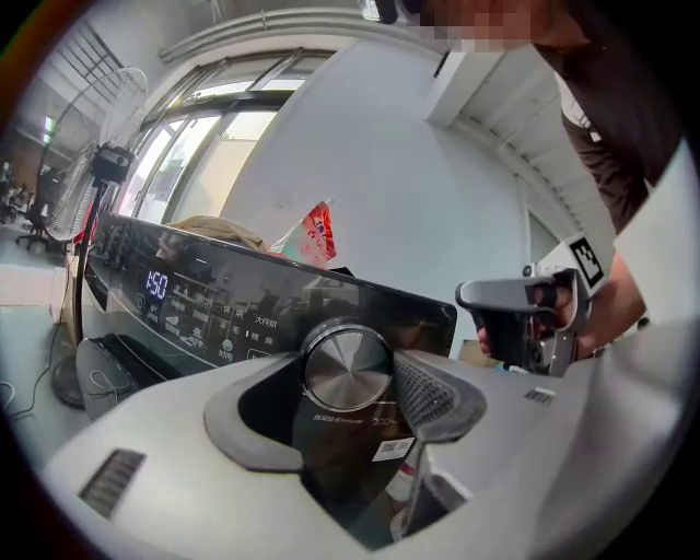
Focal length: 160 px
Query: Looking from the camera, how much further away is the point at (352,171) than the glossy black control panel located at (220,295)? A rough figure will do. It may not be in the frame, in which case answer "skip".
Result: Depth difference is 82 cm.
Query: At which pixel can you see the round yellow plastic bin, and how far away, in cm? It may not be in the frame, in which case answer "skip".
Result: skip
